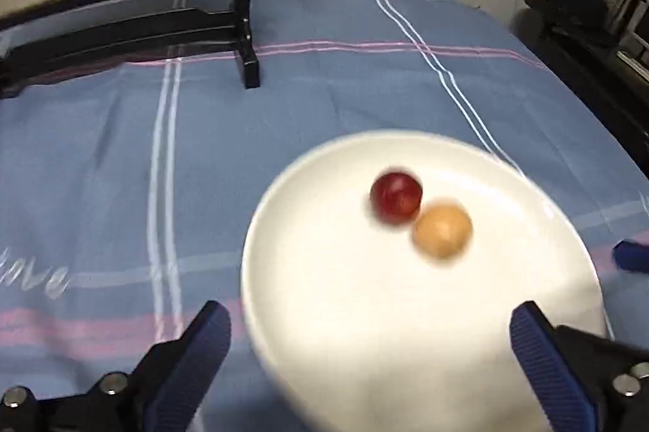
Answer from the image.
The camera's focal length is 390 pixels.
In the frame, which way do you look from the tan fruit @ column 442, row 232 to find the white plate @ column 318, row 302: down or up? down
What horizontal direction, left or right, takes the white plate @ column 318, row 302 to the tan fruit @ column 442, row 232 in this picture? right
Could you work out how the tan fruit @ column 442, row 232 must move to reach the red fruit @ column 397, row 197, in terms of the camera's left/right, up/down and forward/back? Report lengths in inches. left by 1.2 in, up by 0.9 in, forward by 0.2 in
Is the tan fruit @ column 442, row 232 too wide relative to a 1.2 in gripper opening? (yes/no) yes
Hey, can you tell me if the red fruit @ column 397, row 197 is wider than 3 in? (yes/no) no
